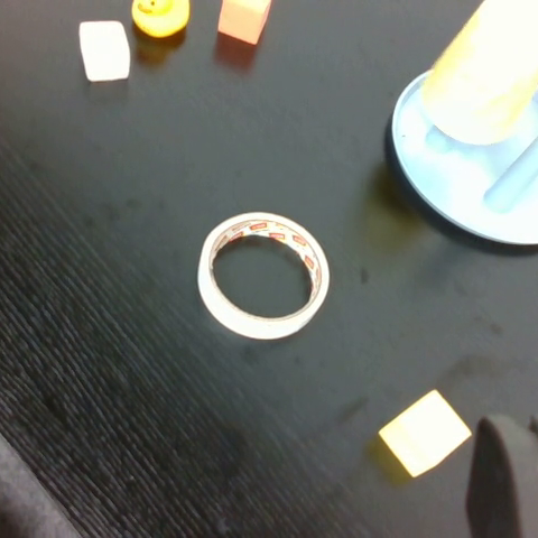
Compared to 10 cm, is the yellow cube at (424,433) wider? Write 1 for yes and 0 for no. 0
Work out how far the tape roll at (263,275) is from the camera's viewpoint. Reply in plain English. Estimated at 49.6 cm.
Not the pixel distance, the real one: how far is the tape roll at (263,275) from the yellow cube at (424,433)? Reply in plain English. Close to 15.7 cm.
